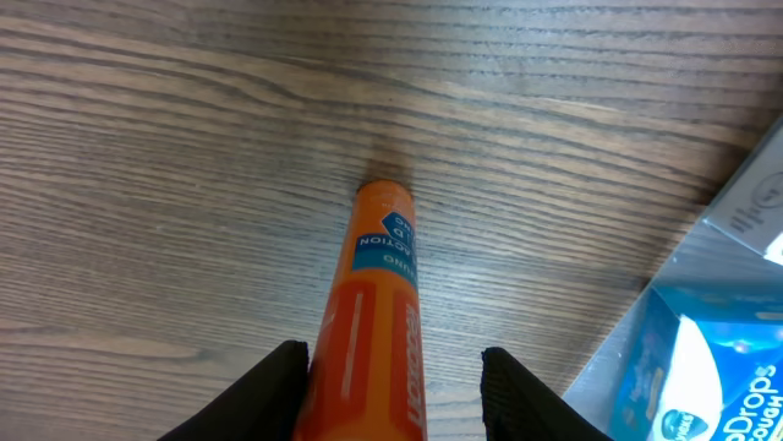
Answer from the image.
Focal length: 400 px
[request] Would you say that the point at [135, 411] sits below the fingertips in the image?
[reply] yes
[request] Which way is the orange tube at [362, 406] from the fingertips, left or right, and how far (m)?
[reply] 0.005 left
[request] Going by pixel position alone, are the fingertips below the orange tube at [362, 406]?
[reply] no
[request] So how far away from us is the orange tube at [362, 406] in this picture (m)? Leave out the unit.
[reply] 0.073
